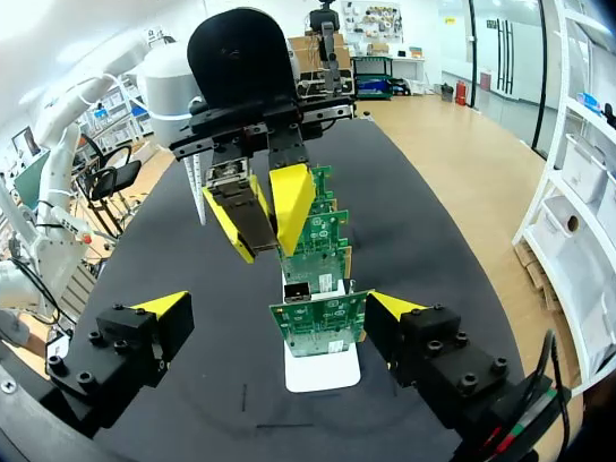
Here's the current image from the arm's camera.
I'm wondering how far the point at (x=425, y=212) is from the point at (x=357, y=97).
(A) 1.847 m (B) 3.345 m (C) 10.963 m (D) 6.055 m
Answer:
B
Estimate the camera's range to the point at (x=422, y=91).
(A) 2.017 m (B) 3.353 m
Answer:
B
Quick check: how far is the point at (x=291, y=210) from the point at (x=398, y=82)?
(A) 4.220 m (B) 2.470 m
Answer:
A
Need depth of the point at (x=291, y=210) from the camera.
(A) 0.101 m (B) 0.014 m (C) 0.027 m (D) 0.053 m
Answer:
A
What's the depth of the point at (x=357, y=97) in this frame?
(A) 3.081 m (B) 1.538 m
Answer:
A
